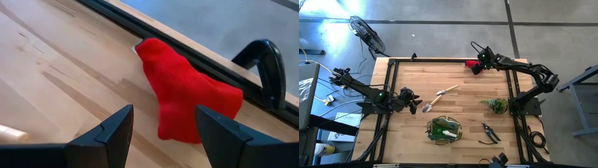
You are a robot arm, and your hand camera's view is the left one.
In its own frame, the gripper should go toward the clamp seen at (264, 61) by 13.4 cm to the right and 1.6 cm up.
